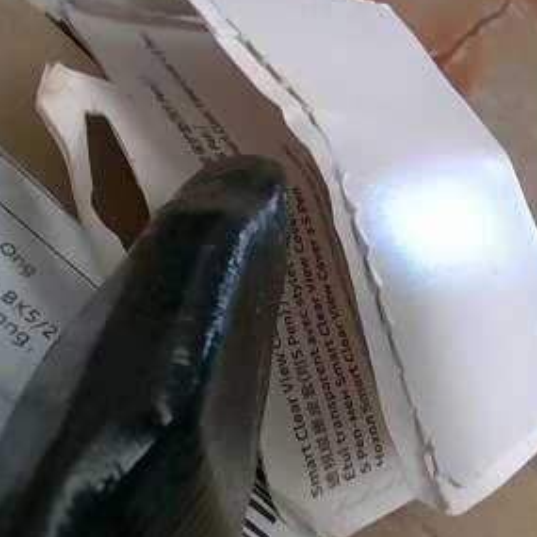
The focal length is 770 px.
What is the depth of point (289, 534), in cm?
10.5
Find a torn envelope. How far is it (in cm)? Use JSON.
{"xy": [432, 364], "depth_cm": 10.6}
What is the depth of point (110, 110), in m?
0.114
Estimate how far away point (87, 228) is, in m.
0.104
